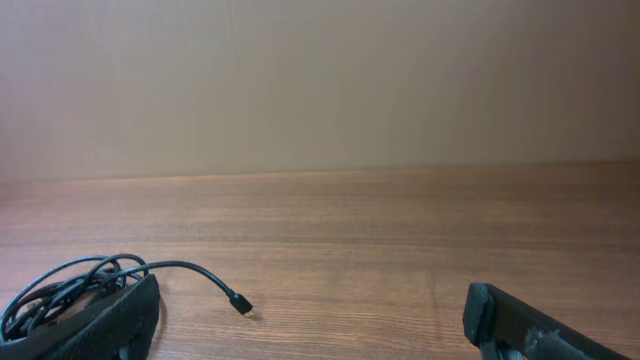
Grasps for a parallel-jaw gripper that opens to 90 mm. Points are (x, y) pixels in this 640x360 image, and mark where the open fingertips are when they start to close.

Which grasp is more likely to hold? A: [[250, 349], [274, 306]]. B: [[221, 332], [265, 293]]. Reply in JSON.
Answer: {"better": "B", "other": "misses"}

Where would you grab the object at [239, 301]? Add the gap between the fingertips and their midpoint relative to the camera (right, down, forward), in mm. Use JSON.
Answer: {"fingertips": [[223, 312], [260, 308]], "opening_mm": 38, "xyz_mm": [-76, 133, 328]}

